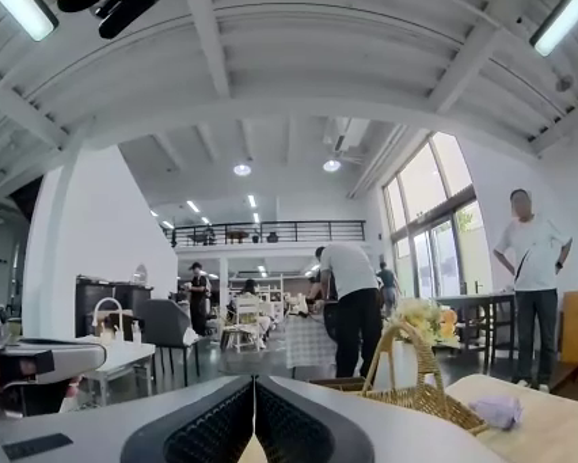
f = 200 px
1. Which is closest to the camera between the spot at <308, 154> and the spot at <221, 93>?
spot at <221, 93>
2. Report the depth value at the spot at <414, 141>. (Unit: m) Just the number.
4.40
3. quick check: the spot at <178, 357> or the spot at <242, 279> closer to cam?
spot at <178, 357>
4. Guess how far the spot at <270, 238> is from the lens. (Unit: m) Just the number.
6.24
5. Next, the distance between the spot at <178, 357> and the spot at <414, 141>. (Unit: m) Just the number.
5.93
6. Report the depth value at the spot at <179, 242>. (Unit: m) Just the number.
5.96
